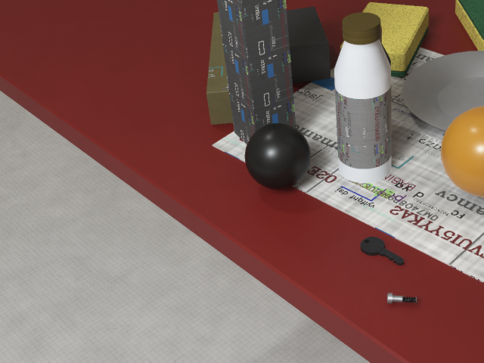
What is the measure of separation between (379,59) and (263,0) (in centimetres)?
10.7

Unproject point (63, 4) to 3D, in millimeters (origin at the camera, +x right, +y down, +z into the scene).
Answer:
(-228, -225, 1113)

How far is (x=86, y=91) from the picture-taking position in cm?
92.9

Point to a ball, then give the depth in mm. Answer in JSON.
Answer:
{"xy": [277, 156], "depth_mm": 718}

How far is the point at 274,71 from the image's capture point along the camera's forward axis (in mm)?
756

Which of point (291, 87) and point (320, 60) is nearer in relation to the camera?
point (291, 87)

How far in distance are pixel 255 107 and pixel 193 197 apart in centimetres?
9.6

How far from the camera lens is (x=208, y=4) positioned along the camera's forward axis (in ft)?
3.51

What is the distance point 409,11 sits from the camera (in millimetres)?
933

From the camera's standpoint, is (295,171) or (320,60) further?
(320,60)

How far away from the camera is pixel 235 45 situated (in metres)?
0.75

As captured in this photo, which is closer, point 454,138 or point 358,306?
point 358,306

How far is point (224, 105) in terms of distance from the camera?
2.738 feet

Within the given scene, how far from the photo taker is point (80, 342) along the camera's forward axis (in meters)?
1.64

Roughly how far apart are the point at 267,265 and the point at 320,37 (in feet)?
0.96

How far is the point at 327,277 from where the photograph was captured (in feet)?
2.18

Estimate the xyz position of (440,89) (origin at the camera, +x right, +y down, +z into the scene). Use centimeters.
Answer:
(19.3, -8.9, 84.8)

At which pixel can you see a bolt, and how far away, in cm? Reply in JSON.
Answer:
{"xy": [399, 299], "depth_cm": 63.0}

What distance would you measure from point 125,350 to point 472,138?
3.510 ft
